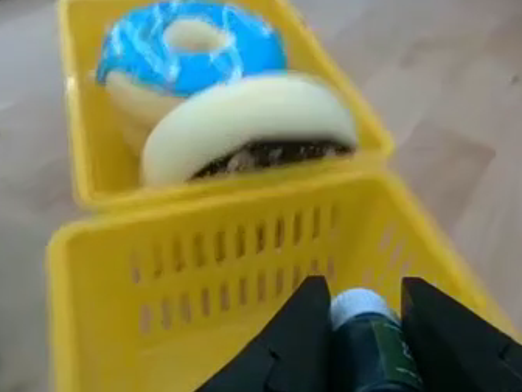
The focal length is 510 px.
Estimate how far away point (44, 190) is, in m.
0.230
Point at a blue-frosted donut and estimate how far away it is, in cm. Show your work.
Location: (176, 70)
Edges: (103, 48), (283, 48)
Apparent size = 283 − 103 = 180 px
True size ≈ 7.6 cm
Depth = focal length × true size ÷ apparent size = 510 × 7.6 ÷ 180 = 21.5 cm
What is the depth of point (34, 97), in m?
0.278
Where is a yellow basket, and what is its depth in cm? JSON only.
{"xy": [176, 274], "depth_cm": 16.8}
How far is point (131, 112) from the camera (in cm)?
20.3
